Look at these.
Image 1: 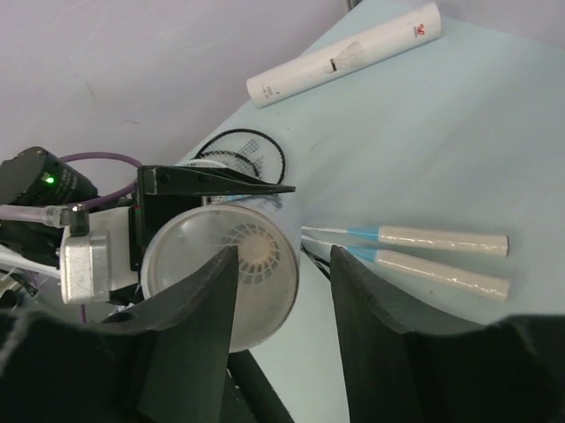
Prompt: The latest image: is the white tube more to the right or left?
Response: right

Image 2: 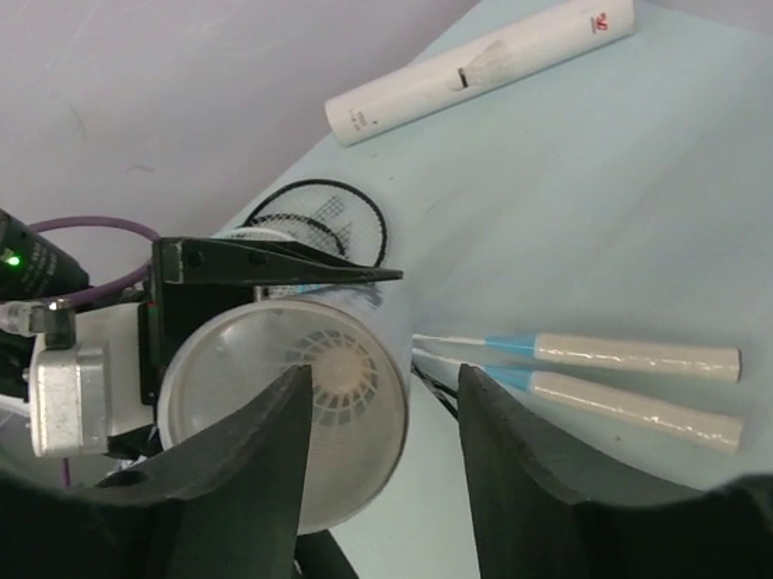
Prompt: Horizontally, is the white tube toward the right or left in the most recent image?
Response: right

